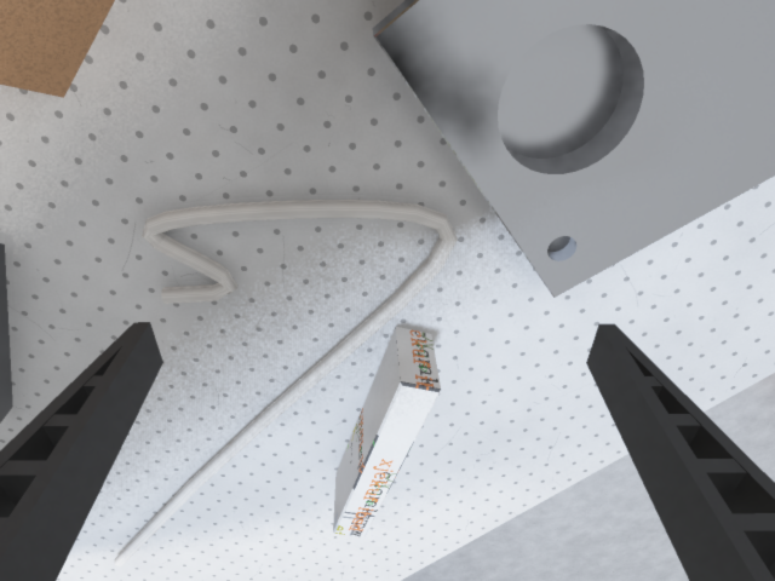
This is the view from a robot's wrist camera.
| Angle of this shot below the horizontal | 55° |
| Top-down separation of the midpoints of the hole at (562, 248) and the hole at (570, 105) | 2 inches |
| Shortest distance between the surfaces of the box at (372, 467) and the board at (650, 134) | 2 inches |
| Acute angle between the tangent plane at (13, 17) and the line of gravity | 37° |
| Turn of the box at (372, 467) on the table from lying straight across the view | 73° |
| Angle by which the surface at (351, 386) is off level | 0° |
